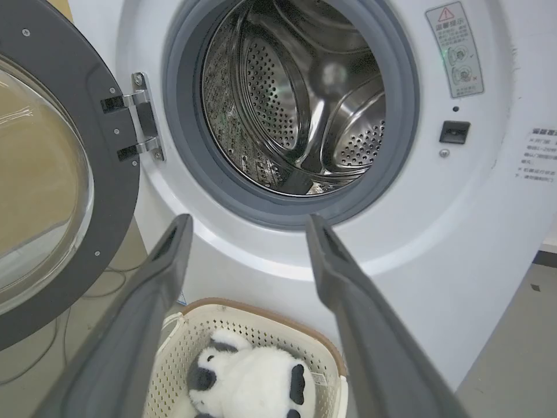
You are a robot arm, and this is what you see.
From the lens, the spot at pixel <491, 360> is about 23.3 in away.
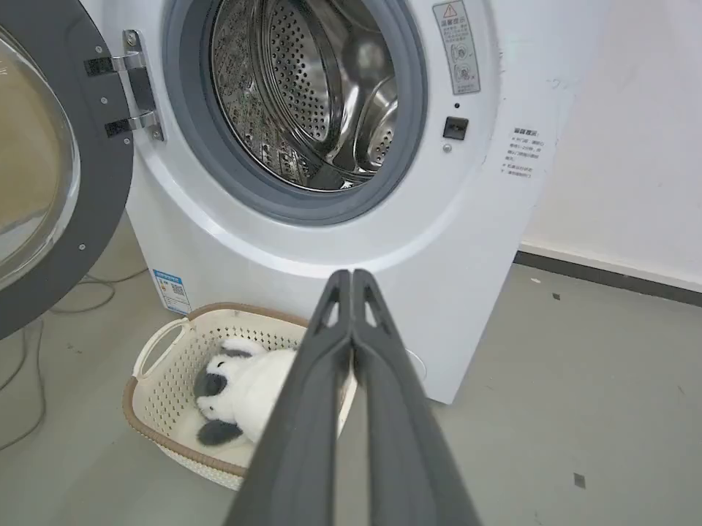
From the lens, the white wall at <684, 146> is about 27.5 in away.
